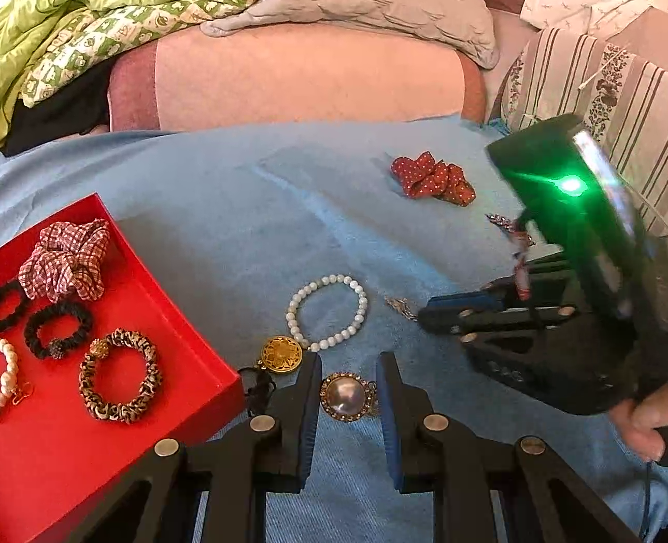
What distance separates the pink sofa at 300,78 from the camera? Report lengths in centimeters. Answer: Approx. 48.5 cm.
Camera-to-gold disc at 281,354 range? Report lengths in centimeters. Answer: Approx. 18.2 cm.
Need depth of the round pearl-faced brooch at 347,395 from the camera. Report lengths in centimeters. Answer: Approx. 11.3 cm.
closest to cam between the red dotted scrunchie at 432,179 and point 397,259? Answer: Point 397,259.
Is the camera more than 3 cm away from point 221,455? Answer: Yes.
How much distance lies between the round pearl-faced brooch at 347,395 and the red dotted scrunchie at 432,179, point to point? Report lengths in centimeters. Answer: Approx. 27.2 cm.
